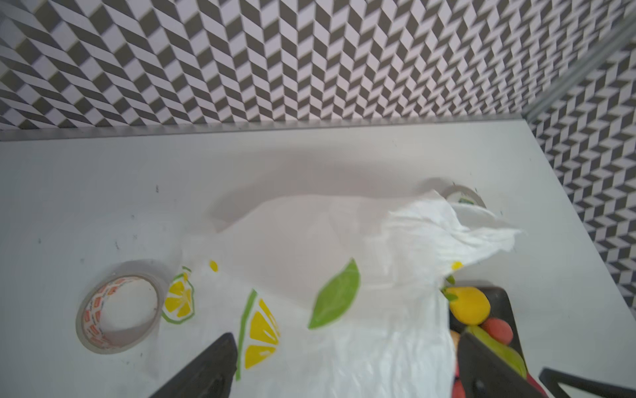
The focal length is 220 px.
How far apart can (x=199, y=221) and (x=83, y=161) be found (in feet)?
0.688

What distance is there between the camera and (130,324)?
0.298 m

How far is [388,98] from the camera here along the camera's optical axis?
1.602 ft

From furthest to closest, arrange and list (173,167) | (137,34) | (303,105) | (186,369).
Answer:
(303,105)
(173,167)
(137,34)
(186,369)

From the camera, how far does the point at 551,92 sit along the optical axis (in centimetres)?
59.3

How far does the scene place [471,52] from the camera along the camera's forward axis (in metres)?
0.438

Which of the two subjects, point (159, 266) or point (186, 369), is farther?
point (159, 266)

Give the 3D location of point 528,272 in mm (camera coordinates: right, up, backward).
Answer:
(389, -108, -461)

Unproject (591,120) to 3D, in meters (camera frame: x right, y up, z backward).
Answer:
(0.617, 0.223, -0.547)

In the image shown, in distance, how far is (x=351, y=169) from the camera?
0.461m

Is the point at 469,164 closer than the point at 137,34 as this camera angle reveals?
No

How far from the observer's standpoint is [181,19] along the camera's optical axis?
0.956ft

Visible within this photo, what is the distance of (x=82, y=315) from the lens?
27.5cm

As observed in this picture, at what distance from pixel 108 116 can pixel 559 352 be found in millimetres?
893

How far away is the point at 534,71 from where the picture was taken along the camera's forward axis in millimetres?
519

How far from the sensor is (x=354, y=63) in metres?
0.400

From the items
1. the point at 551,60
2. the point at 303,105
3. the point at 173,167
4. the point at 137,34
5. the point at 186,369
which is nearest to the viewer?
the point at 186,369

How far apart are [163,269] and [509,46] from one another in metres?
0.724

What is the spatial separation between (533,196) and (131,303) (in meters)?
0.807

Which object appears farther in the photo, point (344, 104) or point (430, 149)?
point (430, 149)

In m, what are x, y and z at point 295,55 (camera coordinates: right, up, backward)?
(-0.072, 0.245, -0.364)

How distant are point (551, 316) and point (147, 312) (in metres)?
0.692

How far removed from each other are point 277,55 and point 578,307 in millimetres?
727
